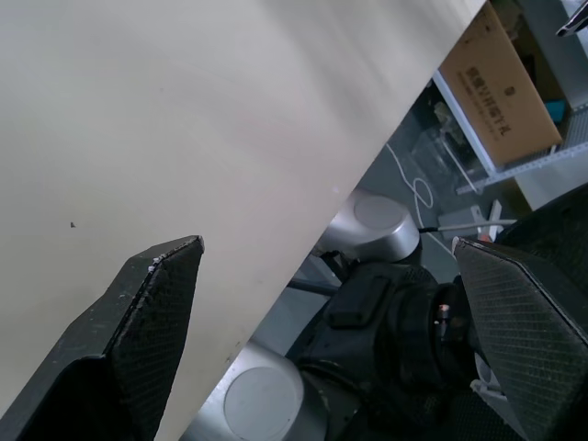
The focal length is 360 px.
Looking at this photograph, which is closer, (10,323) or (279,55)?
(10,323)

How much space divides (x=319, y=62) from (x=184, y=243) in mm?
170

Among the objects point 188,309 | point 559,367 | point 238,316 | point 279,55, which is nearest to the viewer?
point 559,367

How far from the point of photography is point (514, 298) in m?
0.074

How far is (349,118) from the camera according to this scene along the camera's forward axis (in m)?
0.222

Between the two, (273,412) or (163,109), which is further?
(273,412)

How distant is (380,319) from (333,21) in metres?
0.234

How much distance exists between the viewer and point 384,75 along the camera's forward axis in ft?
0.863

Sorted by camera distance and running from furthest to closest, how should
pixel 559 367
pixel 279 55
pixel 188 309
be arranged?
pixel 279 55 → pixel 188 309 → pixel 559 367

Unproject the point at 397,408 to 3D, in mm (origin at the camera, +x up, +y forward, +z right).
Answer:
(-149, 287, 79)

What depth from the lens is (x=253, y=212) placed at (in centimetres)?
15.8

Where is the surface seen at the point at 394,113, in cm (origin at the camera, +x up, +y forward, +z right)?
(7.7, 25.8, 6.9)

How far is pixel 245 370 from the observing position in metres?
0.267

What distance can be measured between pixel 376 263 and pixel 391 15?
0.243m

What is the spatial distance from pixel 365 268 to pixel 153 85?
0.305 meters

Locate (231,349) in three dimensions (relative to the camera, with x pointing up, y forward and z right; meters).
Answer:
(-0.047, 0.132, -0.024)

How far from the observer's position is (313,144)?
0.641ft

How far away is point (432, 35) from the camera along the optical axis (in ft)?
1.115

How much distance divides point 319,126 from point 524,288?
0.151m

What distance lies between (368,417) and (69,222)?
271mm

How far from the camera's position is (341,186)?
0.200 metres

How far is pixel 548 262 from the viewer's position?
75 mm

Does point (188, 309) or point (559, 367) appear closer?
point (559, 367)
